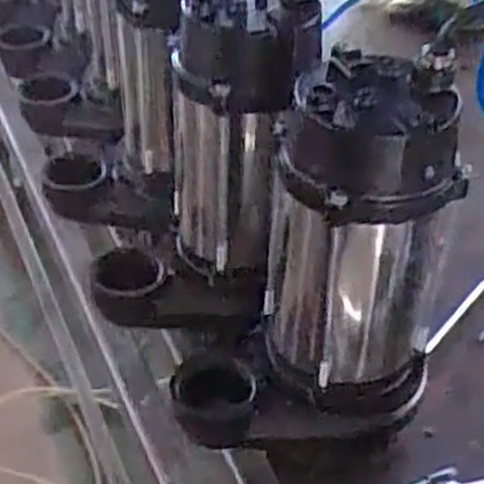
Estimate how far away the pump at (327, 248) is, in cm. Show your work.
Opposite edges: (436, 59), (269, 441)
True size: about 32.2 cm
Size in pixels = sqrt((436 - 269)^2 + (441 - 59)^2) = 417 px
Focal length: about 870 px
Depth = focal length * true size / size in pixels = 870 * 32.2 / 417 = 67.2 cm
